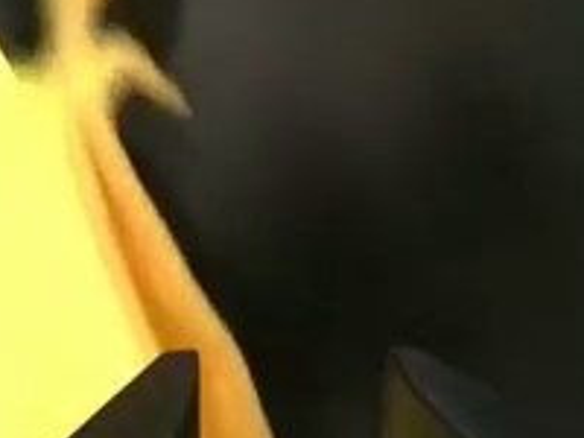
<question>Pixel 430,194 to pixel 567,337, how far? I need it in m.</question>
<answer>0.044 metres</answer>
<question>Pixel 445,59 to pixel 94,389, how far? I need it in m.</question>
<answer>0.112 metres</answer>
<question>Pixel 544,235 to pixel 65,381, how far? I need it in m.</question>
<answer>0.100 metres</answer>
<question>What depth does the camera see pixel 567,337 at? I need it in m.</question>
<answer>0.175 metres</answer>
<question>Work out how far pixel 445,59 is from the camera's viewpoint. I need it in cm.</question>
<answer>22.8 centimetres</answer>
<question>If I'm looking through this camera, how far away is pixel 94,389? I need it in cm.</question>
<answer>18.9 centimetres</answer>
